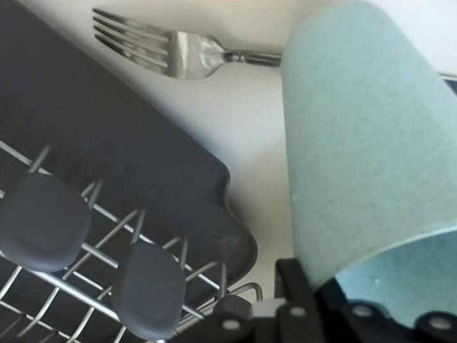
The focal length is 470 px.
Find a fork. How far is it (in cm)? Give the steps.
Position in the image: (193, 55)
Edges: (176, 78), (187, 32)
Apparent span = sqrt((187 - 176)**2 + (78 - 32)**2) = 47 px
Actual span ~ 2.5 cm
Depth = focal length * actual span / apparent span = 470 * 2.5 / 47 = 25.0 cm
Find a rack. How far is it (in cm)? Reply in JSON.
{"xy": [112, 145], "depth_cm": 29.4}
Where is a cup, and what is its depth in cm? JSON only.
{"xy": [377, 142], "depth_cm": 14.0}
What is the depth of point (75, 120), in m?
0.286
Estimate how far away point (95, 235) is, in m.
0.324
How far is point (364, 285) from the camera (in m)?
0.188
